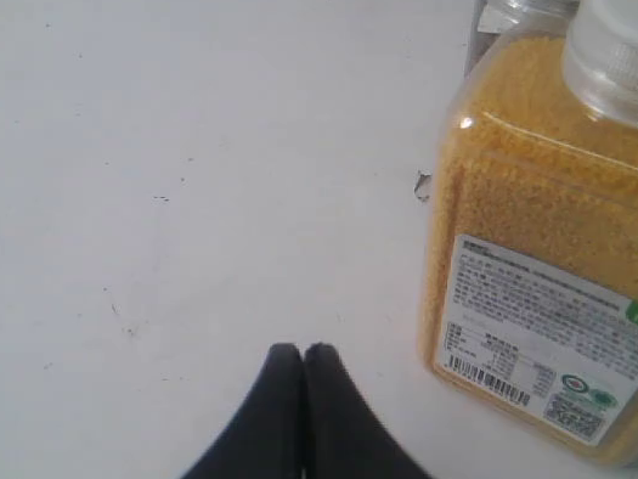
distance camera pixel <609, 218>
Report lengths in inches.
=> about 5.2 in
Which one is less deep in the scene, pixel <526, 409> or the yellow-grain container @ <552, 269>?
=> the yellow-grain container @ <552, 269>
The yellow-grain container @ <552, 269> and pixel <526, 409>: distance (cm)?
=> about 7.8 cm
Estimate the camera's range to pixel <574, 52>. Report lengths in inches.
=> about 5.2 in
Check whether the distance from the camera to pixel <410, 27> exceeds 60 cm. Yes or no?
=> no
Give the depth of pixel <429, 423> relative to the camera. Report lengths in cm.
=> about 22.7 cm
